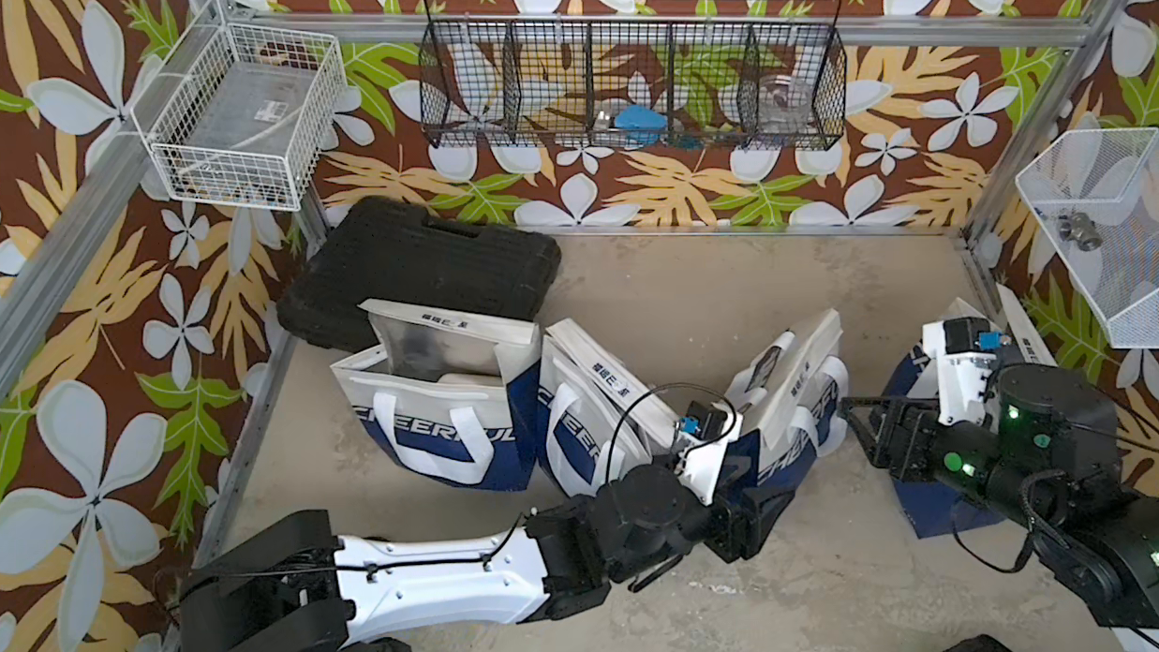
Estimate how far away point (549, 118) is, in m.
1.114
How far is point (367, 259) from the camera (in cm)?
111.5
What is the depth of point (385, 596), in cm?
46.3
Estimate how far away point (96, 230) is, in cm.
68.4
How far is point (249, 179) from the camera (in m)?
0.795
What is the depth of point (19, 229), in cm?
62.6
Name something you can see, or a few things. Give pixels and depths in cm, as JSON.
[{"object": "black wire basket", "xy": [551, 72], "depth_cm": 99.6}, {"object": "black plastic tool case", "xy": [381, 252], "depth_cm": 112.2}, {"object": "white wire basket", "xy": [239, 113], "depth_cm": 86.4}, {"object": "small dark object in mesh basket", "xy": [1078, 227], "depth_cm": 86.4}, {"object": "blue object in basket", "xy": [639, 123], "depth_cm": 96.1}]
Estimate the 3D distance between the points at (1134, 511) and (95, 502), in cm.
93.6
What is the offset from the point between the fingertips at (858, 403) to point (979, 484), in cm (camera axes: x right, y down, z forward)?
5.1, 4.6, -12.9
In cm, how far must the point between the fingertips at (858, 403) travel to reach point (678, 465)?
19.1
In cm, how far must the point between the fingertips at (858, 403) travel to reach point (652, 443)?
20.9
